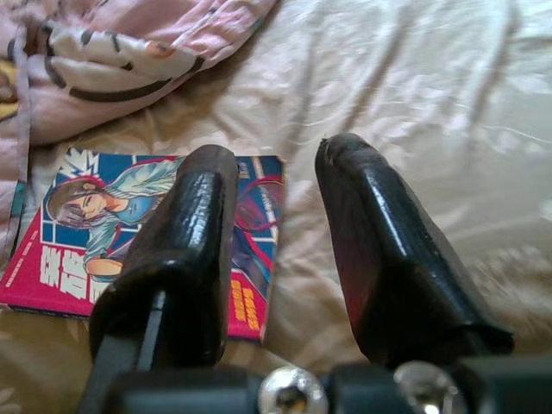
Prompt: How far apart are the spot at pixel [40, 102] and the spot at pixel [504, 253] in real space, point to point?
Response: 17.1 in.

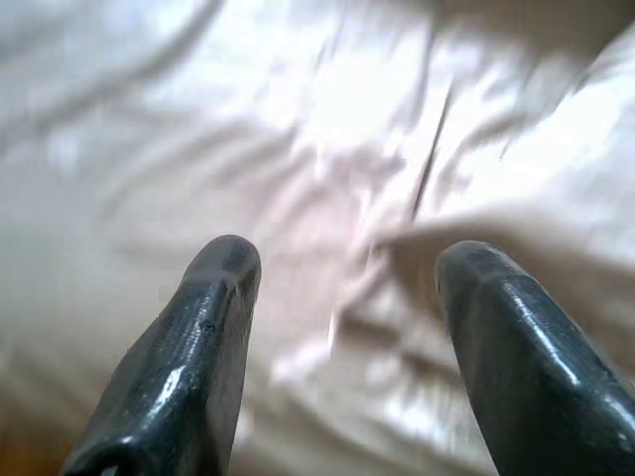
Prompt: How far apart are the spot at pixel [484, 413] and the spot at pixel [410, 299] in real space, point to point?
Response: 10.8 in.

